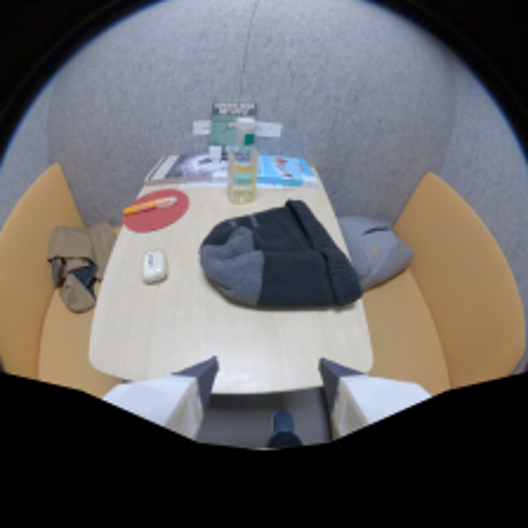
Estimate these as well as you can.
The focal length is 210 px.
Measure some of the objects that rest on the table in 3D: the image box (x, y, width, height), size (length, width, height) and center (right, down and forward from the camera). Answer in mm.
1. white earbud case: [141, 250, 26, 33]; [52, 40, 24]; [-180, 7, 312] mm
2. dark gray beanie: [200, 200, 163, 106]; [234, 226, 51]; [13, -19, 344] mm

